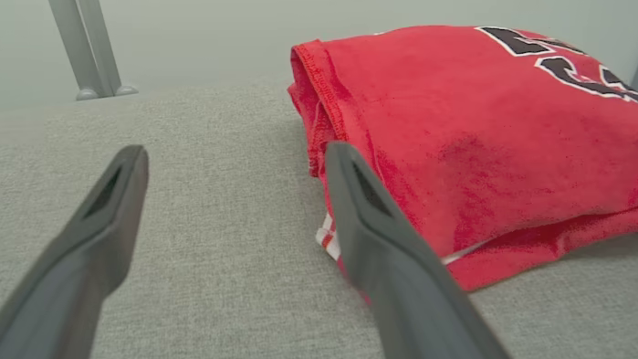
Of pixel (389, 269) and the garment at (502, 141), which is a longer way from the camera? the garment at (502, 141)
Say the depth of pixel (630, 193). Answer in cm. around 24.8 cm
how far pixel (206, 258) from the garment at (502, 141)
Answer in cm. around 16.2 cm
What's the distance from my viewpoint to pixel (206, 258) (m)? around 0.251 m
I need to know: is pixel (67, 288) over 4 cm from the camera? yes
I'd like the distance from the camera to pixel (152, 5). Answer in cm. around 62.7 cm
